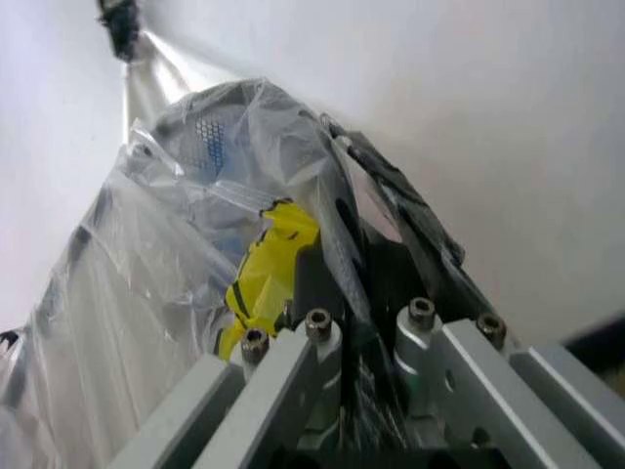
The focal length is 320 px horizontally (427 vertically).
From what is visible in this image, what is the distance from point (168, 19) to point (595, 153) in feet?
1.618

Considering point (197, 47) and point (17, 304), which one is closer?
point (197, 47)

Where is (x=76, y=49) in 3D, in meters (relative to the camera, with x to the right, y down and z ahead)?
(-0.296, -0.179, 0.402)

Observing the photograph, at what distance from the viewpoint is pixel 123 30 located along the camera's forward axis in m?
0.360

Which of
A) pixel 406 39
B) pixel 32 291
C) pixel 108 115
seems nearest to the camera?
pixel 406 39

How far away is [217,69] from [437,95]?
255 mm

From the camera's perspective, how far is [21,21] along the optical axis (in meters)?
0.404

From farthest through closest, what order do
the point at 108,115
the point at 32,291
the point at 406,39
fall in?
the point at 32,291 > the point at 108,115 > the point at 406,39

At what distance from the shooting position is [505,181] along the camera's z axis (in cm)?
35.9

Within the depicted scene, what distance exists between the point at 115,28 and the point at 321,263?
382 millimetres

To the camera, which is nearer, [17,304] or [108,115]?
[108,115]

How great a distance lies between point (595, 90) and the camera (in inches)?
12.70

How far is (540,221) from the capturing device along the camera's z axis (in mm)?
364

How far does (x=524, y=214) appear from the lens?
36.5 cm

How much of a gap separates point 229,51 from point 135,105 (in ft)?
0.418

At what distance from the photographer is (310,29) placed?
0.351 metres

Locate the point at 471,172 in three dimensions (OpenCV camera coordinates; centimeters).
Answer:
(18.7, -5.5, 36.3)

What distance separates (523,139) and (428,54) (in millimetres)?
127

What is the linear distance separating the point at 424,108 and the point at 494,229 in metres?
0.138

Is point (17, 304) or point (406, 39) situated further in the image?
point (17, 304)

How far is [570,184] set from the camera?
1.146ft

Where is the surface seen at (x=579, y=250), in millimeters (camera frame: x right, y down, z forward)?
(317, 12, 366)

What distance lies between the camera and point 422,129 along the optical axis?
0.359 meters
